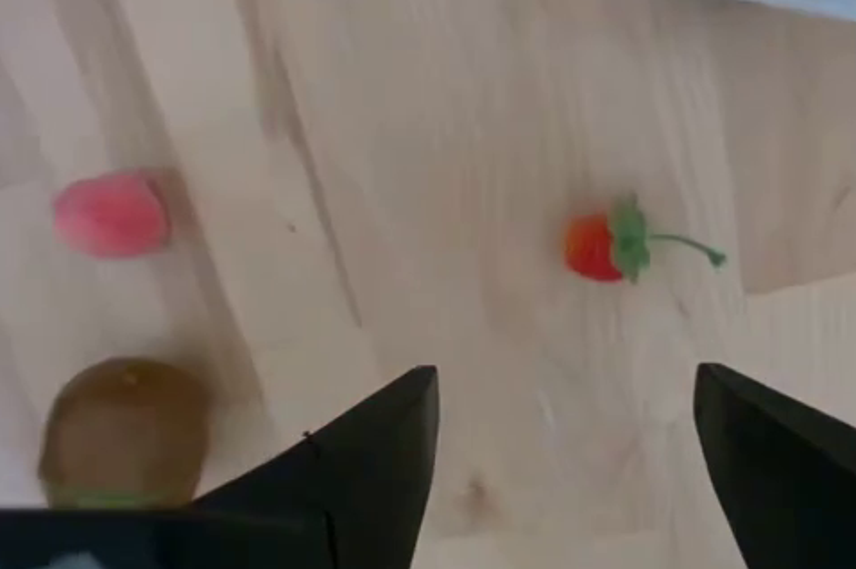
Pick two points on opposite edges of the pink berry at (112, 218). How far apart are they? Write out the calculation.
Actual size ~ 2.8 cm
Edges: (101, 176), (122, 257)
Apparent size = sqrt((122 - 101)**2 + (257 - 176)**2) = 84 px
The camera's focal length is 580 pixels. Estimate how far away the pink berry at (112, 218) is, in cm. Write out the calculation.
Distance from the camera = focal length * actual size / apparent size = 580 * 2.8 / 84 = 19.3 cm
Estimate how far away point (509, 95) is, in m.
0.195
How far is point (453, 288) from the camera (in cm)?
21.4
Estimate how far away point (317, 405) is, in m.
0.230
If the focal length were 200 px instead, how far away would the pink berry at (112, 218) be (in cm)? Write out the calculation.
Distance from the camera = focal length * actual size / apparent size = 200 * 2.8 / 84 = 6.7 cm
